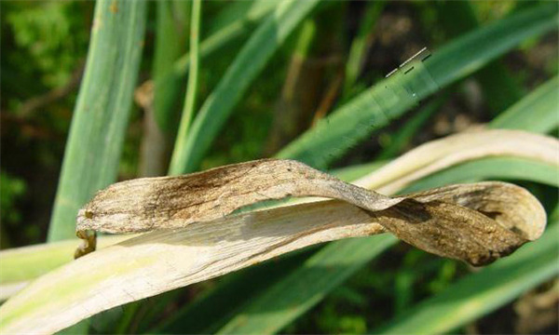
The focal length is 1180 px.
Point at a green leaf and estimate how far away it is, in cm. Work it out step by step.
Pixel: (417, 87)
Opposite edges: (280, 157), (554, 6)
Size in pixels = sqrt((554 - 280)^2 + (157 - 6)^2) = 313 px
True size ≈ 13.2 cm
Distance = focal length * true size / size in pixels = 1180 * 13.2 / 313 = 49.8 cm
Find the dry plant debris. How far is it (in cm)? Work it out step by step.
Pixel: (255, 181)
Opposite edges: (95, 196), (542, 219)
Size in pixels = sqrt((542 - 95)^2 + (219 - 196)^2) = 448 px
True size ≈ 14.5 cm
Distance = focal length * true size / size in pixels = 1180 * 14.5 / 448 = 38.2 cm
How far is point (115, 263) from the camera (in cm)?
39.1
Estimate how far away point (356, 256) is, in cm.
51.9
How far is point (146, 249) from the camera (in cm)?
39.2
